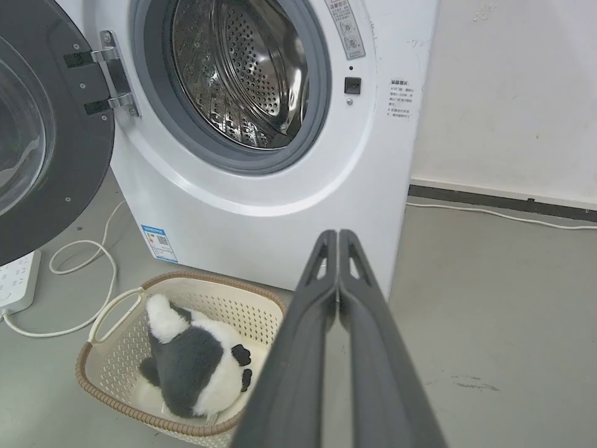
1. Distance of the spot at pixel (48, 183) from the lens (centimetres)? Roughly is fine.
Depth: 52 cm.
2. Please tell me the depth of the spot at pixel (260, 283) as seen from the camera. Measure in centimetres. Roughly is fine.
75 cm or so.
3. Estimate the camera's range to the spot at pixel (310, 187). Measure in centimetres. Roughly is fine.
About 53 cm from the camera.
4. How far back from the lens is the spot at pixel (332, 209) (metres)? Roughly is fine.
About 0.52 m from the camera.
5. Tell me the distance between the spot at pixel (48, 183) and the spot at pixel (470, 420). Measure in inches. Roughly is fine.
Straight line: 32 in.
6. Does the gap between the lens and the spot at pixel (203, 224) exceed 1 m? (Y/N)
N
